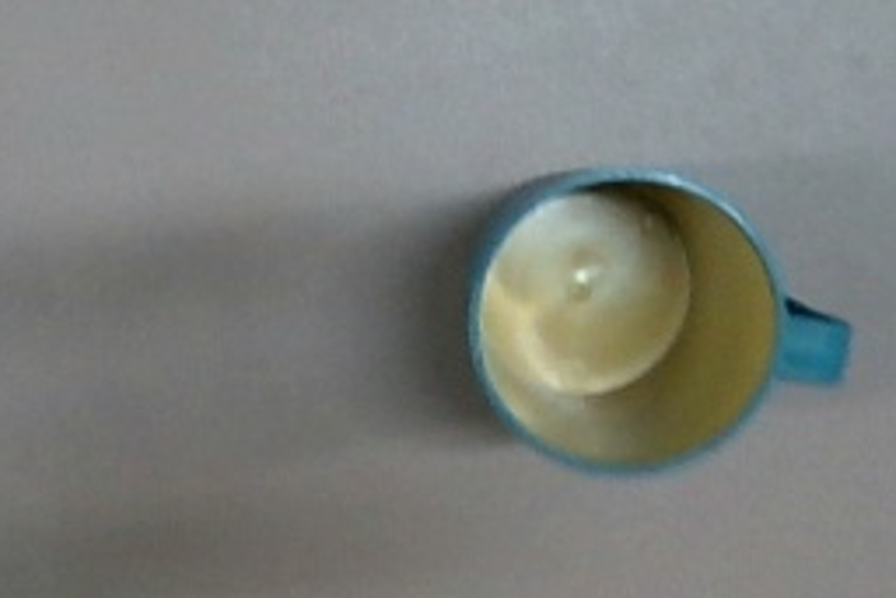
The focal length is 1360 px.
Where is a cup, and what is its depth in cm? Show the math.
Pixel: (635, 326)
Opposite edges: (485, 388), (761, 242)
Span in pixels = √((761 − 485)² + (388 − 242)²) = 312 px
Real span ≈ 9.7 cm
Distance from the camera = focal length × real span ÷ span in pixels = 1360 × 9.7 ÷ 312 = 42.3 cm
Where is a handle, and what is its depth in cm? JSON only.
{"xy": [813, 344], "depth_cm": 42.0}
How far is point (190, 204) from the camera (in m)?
0.452
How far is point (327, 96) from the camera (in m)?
0.444
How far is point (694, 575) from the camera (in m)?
0.471
